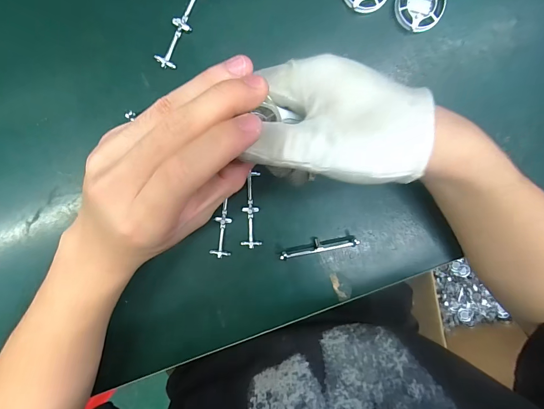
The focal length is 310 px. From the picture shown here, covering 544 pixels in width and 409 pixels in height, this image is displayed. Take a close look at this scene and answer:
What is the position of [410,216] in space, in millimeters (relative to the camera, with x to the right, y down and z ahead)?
(130, 11, 301)

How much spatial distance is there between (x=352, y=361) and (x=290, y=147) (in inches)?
10.30

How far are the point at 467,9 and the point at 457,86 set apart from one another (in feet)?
0.219

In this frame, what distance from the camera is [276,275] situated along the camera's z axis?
0.981 ft

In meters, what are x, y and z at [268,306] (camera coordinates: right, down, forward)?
(-0.004, 0.099, 0.304)

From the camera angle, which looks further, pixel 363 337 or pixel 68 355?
pixel 363 337

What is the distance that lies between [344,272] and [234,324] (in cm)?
11.8

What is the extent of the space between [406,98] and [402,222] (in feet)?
0.502

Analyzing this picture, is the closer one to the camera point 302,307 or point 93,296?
point 93,296

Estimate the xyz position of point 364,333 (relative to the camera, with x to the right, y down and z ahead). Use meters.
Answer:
(0.096, 0.136, 0.335)

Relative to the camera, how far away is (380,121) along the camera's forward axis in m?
0.169

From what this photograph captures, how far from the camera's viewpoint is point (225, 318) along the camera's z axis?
0.306 m

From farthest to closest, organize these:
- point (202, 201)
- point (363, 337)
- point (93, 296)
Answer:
point (363, 337) > point (93, 296) > point (202, 201)

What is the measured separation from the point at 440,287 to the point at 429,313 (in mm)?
429

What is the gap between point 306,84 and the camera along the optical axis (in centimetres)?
17.5

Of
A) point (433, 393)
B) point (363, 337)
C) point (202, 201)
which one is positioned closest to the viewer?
point (202, 201)

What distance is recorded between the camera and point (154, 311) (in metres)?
0.302

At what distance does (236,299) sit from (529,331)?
265 mm

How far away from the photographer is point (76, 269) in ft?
0.693

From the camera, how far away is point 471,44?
0.279m

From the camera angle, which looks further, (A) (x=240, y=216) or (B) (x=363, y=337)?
(B) (x=363, y=337)

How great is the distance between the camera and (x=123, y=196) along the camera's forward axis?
0.147 meters

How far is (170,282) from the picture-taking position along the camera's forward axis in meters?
0.296
